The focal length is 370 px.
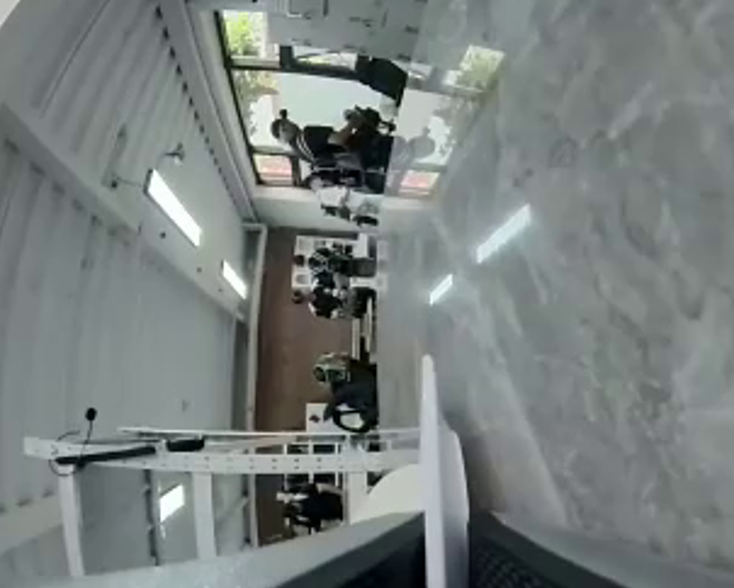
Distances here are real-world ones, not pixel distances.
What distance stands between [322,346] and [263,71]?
3.76 m

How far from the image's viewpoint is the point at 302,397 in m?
5.52

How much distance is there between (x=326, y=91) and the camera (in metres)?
4.10

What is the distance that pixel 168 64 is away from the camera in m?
3.20

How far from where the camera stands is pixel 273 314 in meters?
5.75

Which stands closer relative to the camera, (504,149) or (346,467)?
(504,149)

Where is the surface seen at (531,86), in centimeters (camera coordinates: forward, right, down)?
(10.8, 5.1, -7.1)

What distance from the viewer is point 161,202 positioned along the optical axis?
9.452 feet

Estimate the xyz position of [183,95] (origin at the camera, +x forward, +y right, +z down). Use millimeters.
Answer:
(3676, -1980, -2066)

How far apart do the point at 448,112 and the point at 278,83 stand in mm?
4585

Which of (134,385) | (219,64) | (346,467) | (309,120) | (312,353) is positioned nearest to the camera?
(346,467)

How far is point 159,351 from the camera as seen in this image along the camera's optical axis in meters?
3.65

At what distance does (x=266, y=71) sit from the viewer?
3880 mm

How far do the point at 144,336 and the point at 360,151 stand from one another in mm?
2546

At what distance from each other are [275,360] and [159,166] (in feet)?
10.34

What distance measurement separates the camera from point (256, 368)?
5529mm

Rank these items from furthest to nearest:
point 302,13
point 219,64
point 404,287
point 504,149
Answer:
point 219,64, point 302,13, point 404,287, point 504,149

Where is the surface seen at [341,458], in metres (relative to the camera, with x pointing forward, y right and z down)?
(0.960, -0.083, 0.443)

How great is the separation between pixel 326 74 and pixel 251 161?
1911mm

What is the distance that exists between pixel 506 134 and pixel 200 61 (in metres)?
4.41

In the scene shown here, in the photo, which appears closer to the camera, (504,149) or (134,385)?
(504,149)

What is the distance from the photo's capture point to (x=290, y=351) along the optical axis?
5649 mm

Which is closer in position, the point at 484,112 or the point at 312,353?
the point at 484,112
